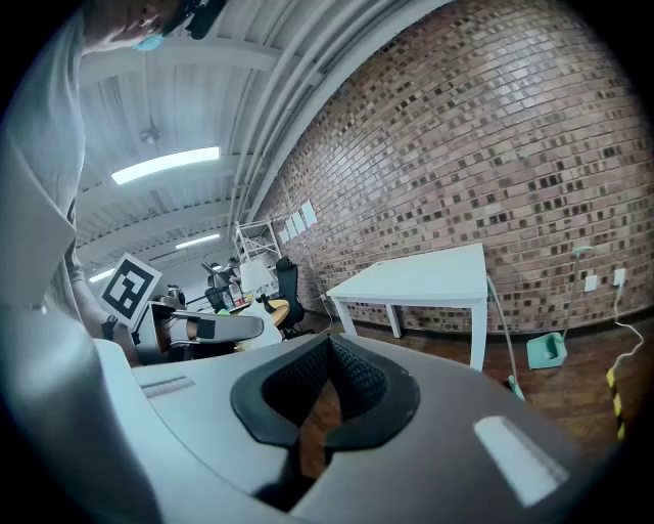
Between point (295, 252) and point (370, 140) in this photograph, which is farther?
point (295, 252)

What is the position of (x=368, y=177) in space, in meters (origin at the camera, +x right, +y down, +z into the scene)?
(0.313, -0.645, 1.130)

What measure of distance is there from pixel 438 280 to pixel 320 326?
6.050ft

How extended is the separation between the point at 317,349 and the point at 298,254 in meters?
2.29

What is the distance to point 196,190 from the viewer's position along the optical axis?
243.5cm

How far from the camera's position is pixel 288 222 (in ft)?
7.52

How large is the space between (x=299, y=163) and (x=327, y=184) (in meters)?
0.58

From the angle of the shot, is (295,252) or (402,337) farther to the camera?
(295,252)

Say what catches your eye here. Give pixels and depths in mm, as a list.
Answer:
- table (430, 278): 579 mm

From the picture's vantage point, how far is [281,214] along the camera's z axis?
2399 millimetres

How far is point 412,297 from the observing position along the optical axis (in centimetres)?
52.6

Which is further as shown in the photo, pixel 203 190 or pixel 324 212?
pixel 203 190

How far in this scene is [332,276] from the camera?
1.86m

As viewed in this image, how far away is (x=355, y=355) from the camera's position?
0.08m

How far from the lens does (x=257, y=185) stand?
291.6 cm

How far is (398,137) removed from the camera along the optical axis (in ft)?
2.80

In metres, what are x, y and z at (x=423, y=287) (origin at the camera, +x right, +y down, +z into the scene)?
(0.365, 0.111, 0.538)

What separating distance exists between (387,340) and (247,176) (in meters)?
3.00
